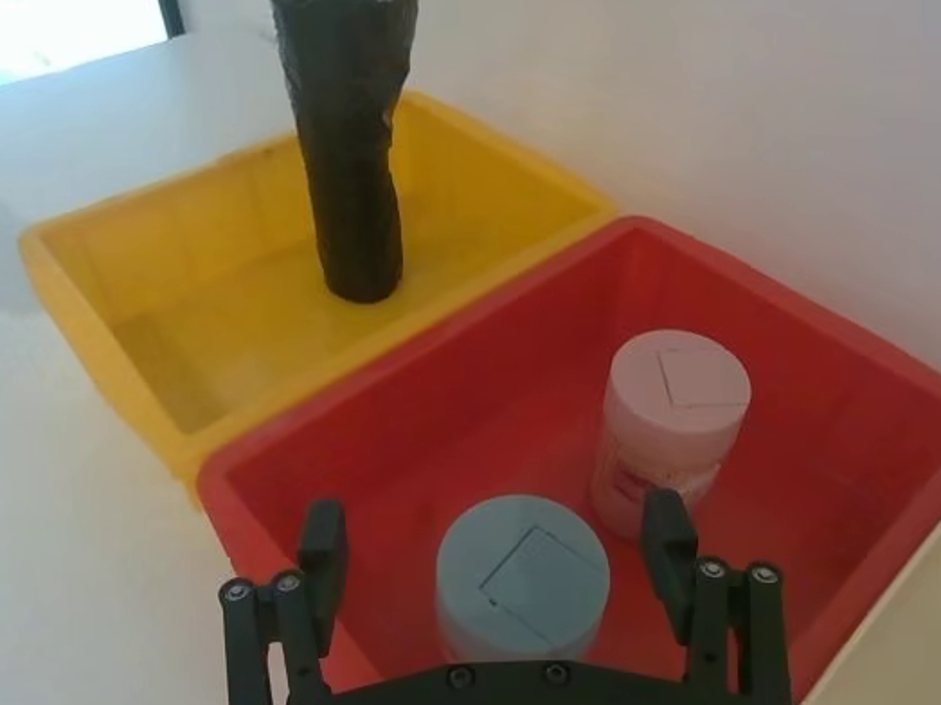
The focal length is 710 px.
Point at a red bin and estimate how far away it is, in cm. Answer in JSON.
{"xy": [427, 392], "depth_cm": 29.7}
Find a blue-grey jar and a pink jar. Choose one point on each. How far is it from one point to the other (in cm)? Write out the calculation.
Blue-grey jar: pixel (524, 578), depth ≈ 20.0 cm
Pink jar: pixel (668, 419), depth ≈ 24.2 cm
Difference across the image ≈ 6.7 cm
Depth difference = 24.2 - 20.0 = 4.2 cm
Total distance = √(difference across the image² + depth difference²) = √(6.7² + 4.2²) = 7.9 cm
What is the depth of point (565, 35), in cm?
40.8
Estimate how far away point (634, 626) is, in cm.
27.3
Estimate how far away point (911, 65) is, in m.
0.29
